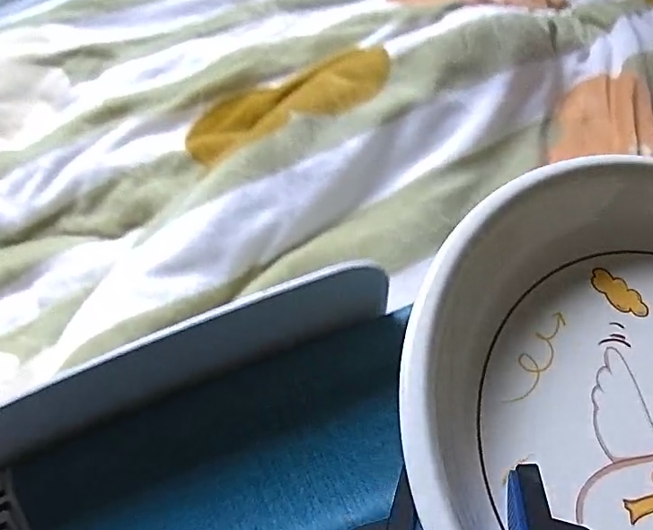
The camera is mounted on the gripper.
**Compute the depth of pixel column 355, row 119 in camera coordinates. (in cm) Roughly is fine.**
That's 49 centimetres.

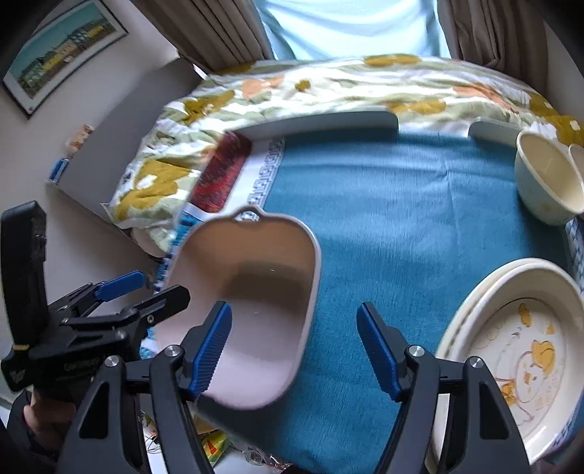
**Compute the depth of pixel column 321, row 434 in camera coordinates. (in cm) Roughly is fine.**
That's 14 centimetres.

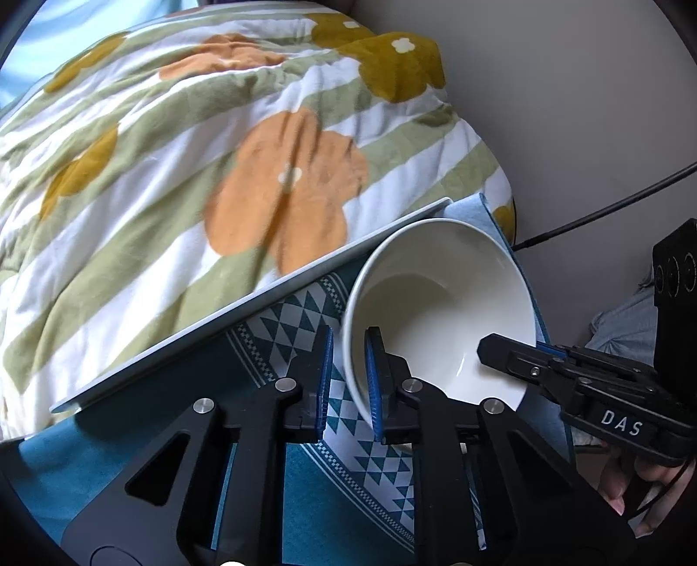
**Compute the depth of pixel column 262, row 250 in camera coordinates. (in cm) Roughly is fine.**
That's 33 centimetres.

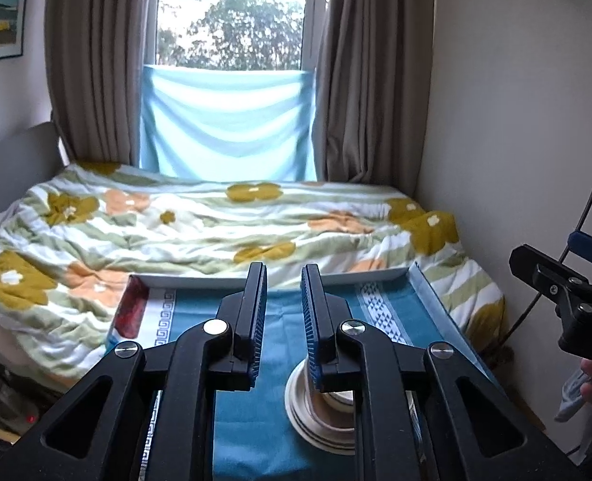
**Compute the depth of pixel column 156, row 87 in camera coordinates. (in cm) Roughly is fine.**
That's 133 centimetres.

